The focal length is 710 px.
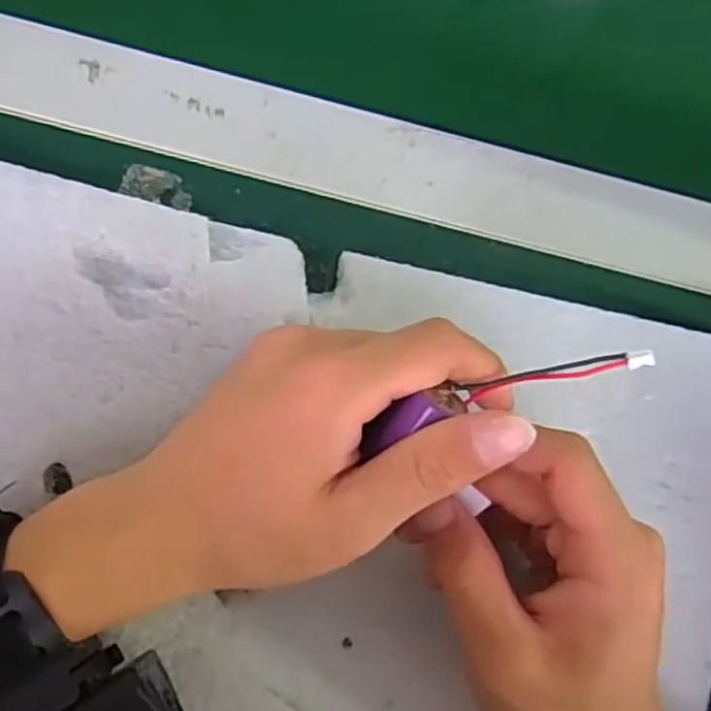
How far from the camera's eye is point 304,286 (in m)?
0.284

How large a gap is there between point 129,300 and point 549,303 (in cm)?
17.2

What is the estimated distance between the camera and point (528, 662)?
8.91 inches

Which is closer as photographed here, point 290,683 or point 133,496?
point 133,496

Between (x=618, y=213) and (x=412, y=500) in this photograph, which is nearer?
(x=412, y=500)

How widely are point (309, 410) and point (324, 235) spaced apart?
0.390 feet

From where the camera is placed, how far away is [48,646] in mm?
198

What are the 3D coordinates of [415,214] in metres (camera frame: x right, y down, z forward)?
(0.023, -0.060, 0.315)

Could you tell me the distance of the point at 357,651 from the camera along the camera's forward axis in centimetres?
27.7

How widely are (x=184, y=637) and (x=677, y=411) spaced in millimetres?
218

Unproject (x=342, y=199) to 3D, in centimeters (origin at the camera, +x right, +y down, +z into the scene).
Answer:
(-0.8, -6.6, 30.7)

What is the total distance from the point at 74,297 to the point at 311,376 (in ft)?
0.376

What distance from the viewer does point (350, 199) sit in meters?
0.308

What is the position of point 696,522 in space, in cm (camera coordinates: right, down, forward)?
(13.2, 6.7, 31.6)

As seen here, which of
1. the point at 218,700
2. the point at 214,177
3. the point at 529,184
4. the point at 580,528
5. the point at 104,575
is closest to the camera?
the point at 104,575

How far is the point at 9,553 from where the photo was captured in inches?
8.05

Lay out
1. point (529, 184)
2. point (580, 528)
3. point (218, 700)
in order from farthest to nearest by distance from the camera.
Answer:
point (529, 184) → point (218, 700) → point (580, 528)

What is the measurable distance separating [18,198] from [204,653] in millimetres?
188

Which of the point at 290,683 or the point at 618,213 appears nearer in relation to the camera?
the point at 290,683

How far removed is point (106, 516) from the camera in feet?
0.698

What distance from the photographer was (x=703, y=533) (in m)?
0.315

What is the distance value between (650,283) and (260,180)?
0.175 meters

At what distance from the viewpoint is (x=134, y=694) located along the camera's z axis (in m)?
0.215
